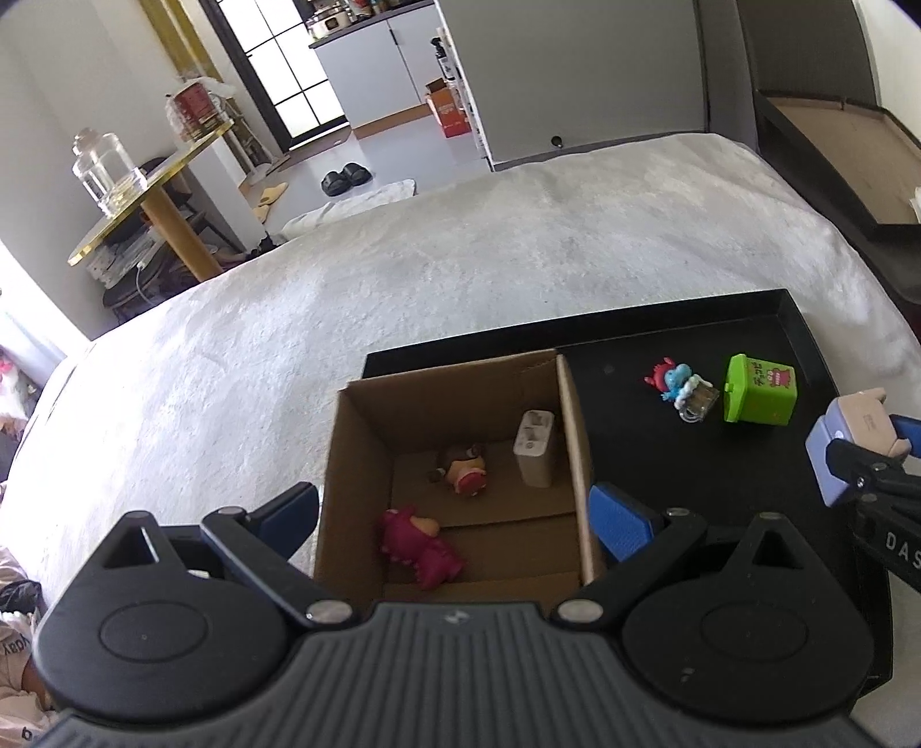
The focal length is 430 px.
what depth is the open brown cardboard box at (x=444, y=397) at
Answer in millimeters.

about 284 millimeters

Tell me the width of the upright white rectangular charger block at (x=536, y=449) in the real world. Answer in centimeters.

about 2.5 centimeters

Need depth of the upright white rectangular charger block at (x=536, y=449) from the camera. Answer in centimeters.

about 26.3 centimeters

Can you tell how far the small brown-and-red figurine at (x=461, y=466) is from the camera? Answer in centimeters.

about 29.3 centimeters

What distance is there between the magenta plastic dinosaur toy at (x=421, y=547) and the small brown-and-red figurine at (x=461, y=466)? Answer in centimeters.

about 6.2 centimeters

